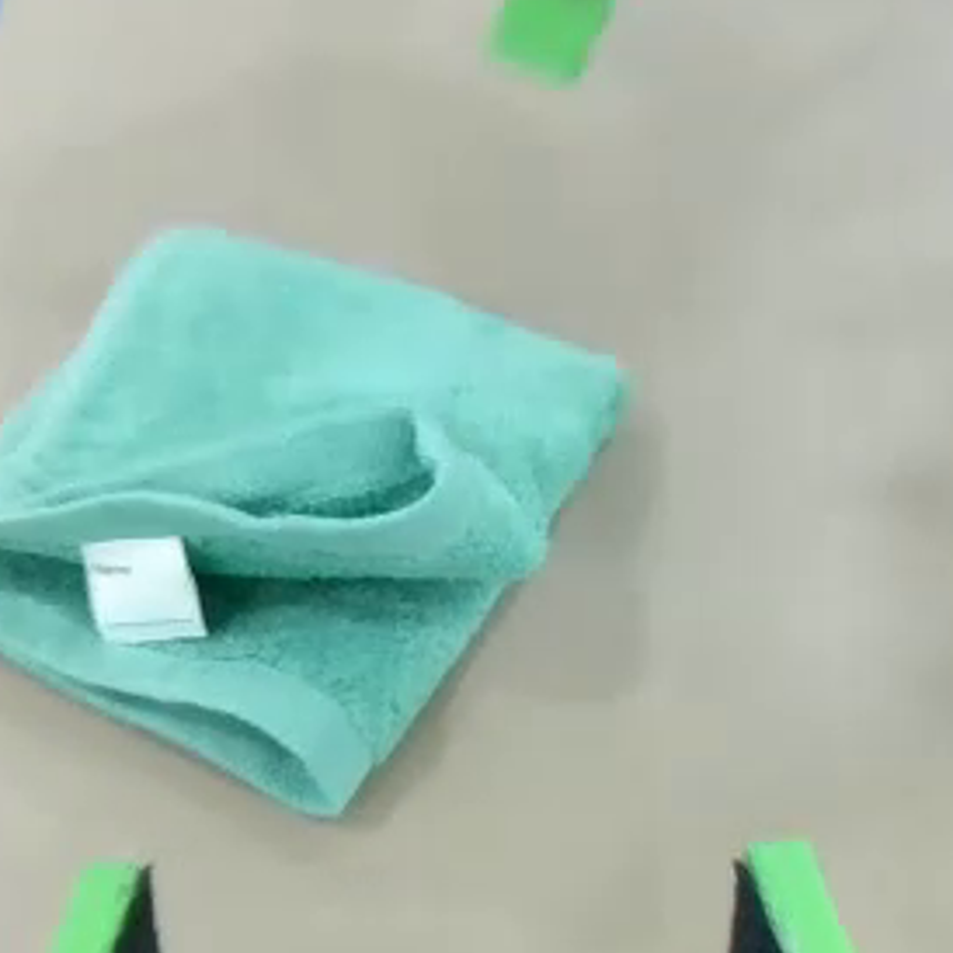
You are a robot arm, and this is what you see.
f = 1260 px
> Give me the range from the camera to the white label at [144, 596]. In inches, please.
13.7
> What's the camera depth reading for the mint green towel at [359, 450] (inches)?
15.0
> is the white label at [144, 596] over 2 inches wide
no
